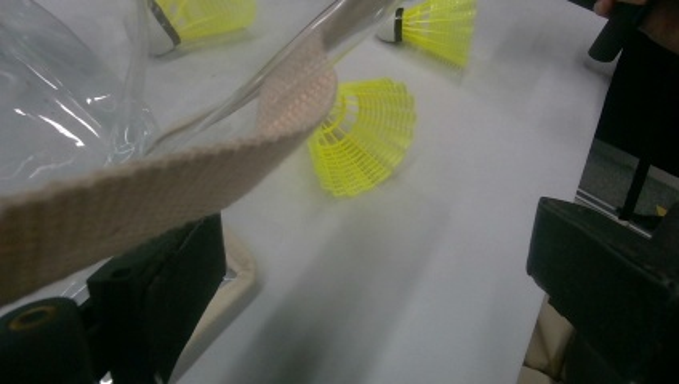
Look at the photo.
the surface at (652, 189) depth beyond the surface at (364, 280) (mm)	1212
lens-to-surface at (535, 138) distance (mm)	256
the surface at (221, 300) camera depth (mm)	140
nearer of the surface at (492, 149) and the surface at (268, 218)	surface at (268, 218)
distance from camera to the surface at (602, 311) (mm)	65
